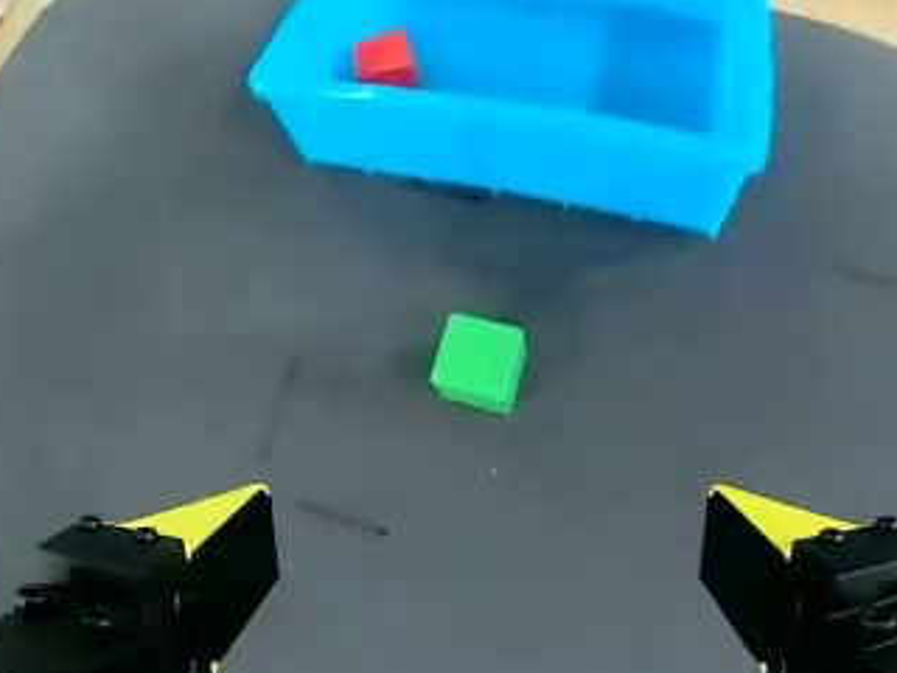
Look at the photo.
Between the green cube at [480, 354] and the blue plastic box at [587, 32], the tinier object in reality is the green cube.
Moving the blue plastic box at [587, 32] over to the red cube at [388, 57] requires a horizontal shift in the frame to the left.
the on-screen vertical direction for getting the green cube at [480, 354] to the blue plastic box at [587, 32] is up
